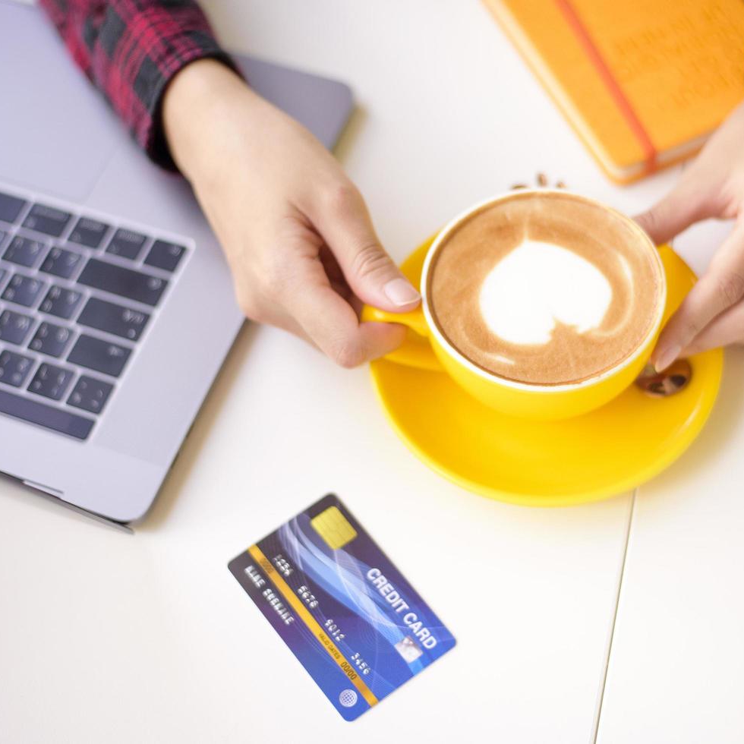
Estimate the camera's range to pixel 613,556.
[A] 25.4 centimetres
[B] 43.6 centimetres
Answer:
[B] 43.6 centimetres
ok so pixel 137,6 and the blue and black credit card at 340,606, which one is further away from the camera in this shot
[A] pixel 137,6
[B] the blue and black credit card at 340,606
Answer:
[A] pixel 137,6
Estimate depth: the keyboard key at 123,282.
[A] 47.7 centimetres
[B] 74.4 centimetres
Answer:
[A] 47.7 centimetres
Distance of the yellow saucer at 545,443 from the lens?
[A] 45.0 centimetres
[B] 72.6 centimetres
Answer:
[A] 45.0 centimetres
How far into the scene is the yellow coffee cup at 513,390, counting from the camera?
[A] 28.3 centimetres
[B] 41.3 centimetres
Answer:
[B] 41.3 centimetres
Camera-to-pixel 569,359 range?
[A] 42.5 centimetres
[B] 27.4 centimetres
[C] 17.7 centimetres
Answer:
[A] 42.5 centimetres
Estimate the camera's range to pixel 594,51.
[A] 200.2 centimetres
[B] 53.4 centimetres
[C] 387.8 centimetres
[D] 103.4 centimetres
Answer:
[B] 53.4 centimetres
